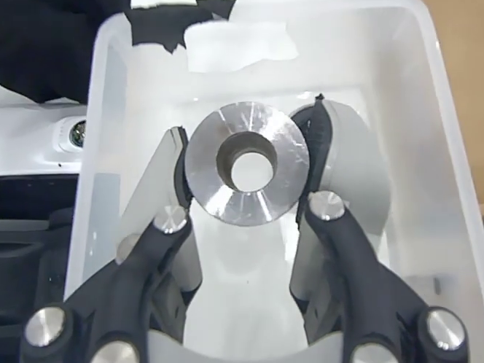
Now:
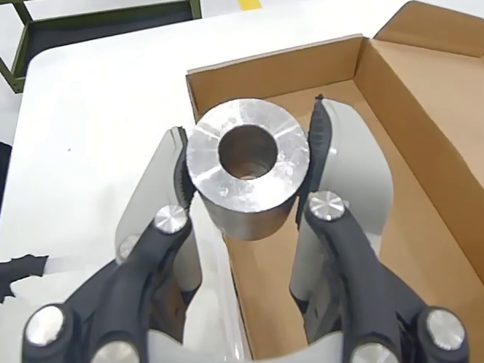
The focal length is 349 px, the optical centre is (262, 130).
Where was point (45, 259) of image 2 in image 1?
[234, 4]
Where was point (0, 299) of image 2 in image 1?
[171, 52]
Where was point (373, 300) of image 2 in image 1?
on the gripper
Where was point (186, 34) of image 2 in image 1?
out of view
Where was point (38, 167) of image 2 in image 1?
out of view
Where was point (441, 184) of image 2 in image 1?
out of view
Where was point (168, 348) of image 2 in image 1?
on the gripper
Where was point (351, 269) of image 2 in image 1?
on the gripper
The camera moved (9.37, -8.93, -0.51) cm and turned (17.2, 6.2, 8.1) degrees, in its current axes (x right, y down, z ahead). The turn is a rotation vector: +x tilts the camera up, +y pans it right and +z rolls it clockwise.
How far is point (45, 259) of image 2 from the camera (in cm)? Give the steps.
In image 1: (234, 4)
Lens distortion: too large to triangulate
Depth ≈ 21.9 cm
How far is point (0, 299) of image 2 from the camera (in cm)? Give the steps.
In image 1: (171, 52)
Lens distortion: too large to triangulate
Depth ≈ 23.2 cm
